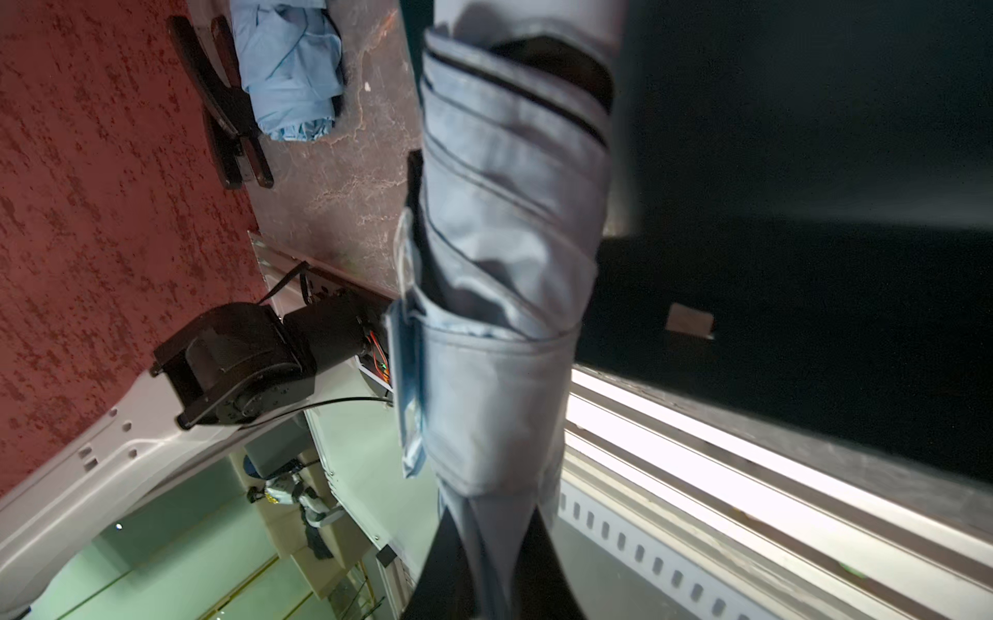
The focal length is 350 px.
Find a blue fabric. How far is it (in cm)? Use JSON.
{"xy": [287, 44], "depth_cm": 22.5}
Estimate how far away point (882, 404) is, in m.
0.085
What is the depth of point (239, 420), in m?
0.260
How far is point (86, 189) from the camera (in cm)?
40.9
